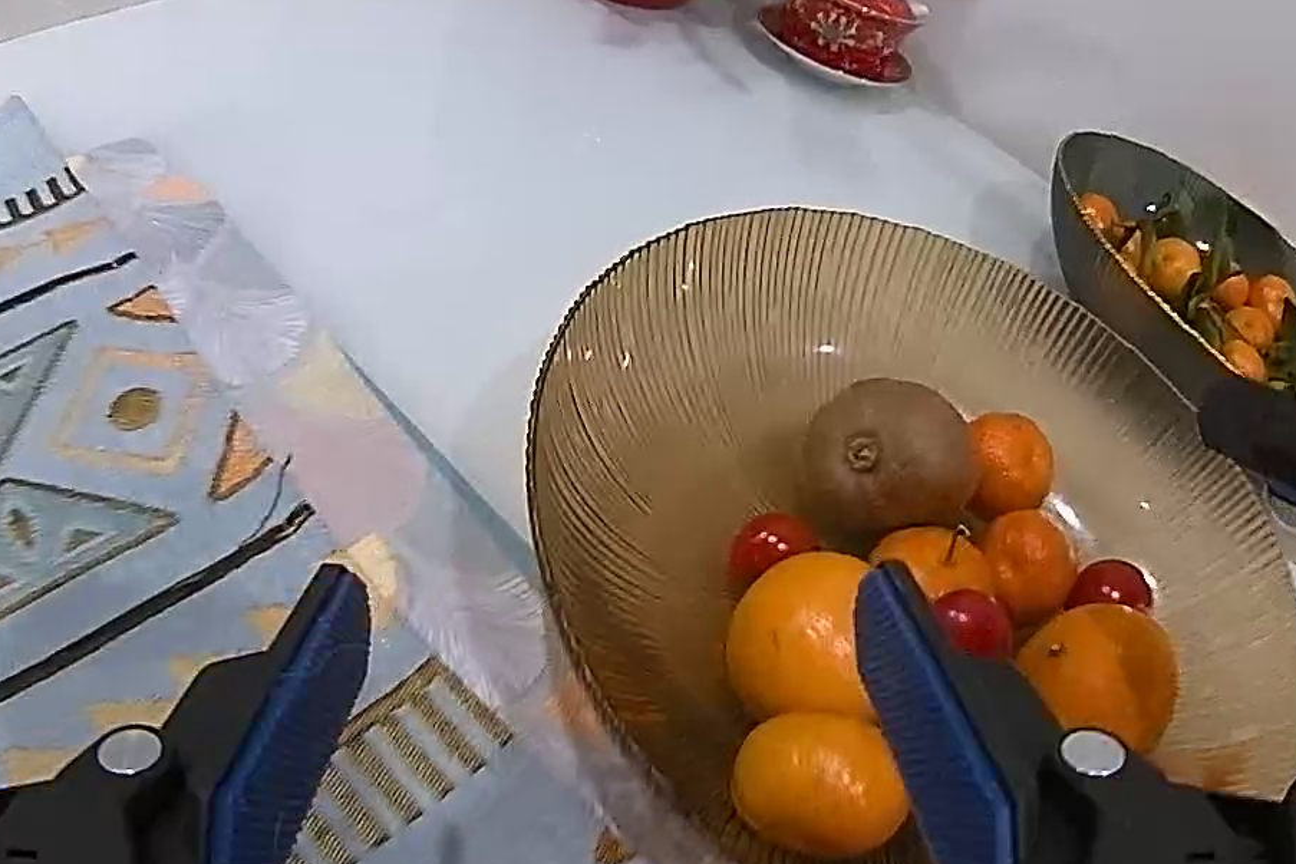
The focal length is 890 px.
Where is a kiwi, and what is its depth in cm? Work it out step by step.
Location: (889, 449)
Edge pixels: (866, 379), (896, 527)
Span in pixels = √((896 - 866)² + (527 - 379)²) = 151 px
Real span ≈ 4.9 cm
Distance from the camera = focal length · real span / span in pixels = 890 · 4.9 / 151 = 28.9 cm
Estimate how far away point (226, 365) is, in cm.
27.1
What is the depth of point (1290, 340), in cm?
40.1
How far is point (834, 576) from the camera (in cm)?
23.0
